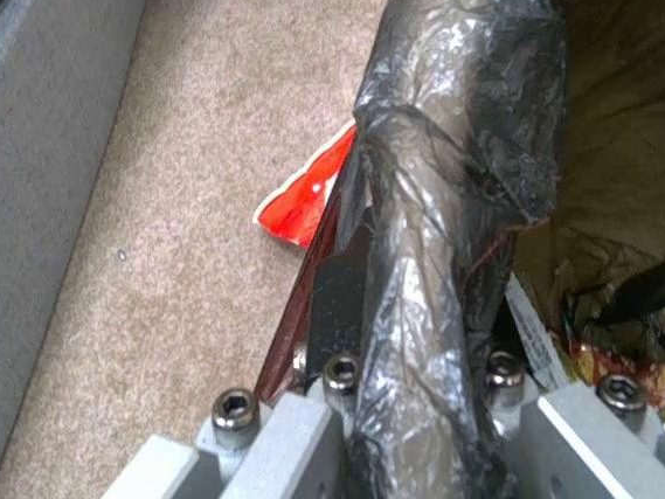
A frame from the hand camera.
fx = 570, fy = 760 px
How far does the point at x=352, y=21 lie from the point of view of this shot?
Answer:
Looks like 722 mm.
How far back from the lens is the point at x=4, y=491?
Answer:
Around 516 mm.
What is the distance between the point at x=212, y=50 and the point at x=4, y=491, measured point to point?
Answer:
447 mm or so.
